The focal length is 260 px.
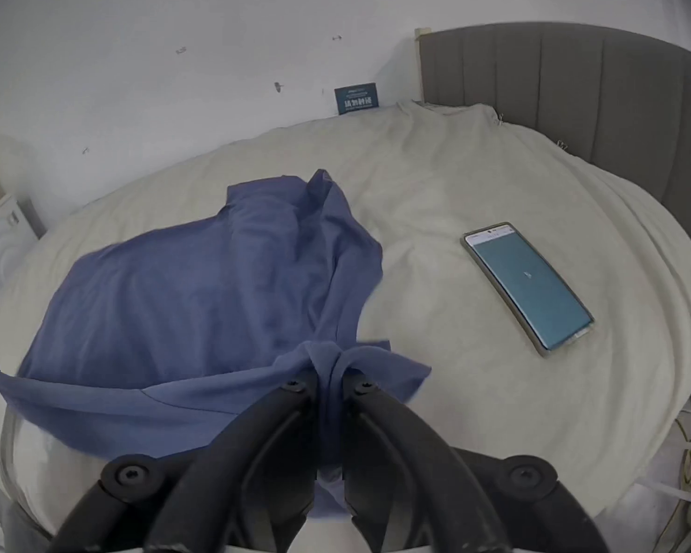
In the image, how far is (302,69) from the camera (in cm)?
81.3

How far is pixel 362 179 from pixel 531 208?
0.861 feet

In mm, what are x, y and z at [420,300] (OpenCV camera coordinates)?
(70, 23, 243)

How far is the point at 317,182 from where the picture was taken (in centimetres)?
33.2

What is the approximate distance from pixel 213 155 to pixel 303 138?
0.343 m

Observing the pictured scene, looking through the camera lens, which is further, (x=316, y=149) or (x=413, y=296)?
(x=316, y=149)

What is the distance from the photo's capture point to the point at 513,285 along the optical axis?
0.765 feet

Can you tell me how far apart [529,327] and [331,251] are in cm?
20.3

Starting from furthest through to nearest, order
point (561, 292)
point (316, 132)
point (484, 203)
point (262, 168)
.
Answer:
point (316, 132), point (262, 168), point (484, 203), point (561, 292)

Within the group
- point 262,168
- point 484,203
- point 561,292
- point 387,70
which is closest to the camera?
point 561,292

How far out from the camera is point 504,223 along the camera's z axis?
29.3 cm

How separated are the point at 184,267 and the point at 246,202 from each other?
0.395 ft

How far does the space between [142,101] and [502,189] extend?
4.184 feet

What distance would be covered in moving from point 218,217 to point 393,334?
1.014 ft

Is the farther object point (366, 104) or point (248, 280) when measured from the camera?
point (366, 104)

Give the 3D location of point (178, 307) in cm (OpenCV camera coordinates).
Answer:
(-17.6, 3.6, 24.4)

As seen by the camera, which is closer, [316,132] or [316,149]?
[316,149]

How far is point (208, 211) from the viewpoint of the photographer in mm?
439

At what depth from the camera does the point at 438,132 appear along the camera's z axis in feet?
1.698

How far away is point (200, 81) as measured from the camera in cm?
74.1

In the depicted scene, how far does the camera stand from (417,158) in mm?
438

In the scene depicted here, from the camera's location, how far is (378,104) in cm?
96.1

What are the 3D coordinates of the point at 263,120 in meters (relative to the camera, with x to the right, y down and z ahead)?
(-0.328, -0.629, 0.914)
